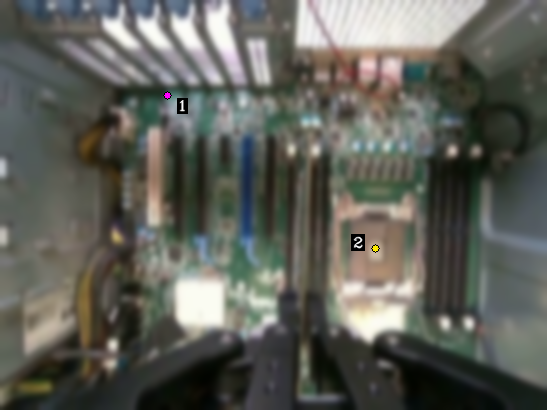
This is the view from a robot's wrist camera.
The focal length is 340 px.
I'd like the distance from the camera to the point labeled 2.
It's about 0.300 metres away.
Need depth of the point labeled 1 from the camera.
That's 0.303 metres.
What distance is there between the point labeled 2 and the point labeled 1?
It's about 0.232 metres.
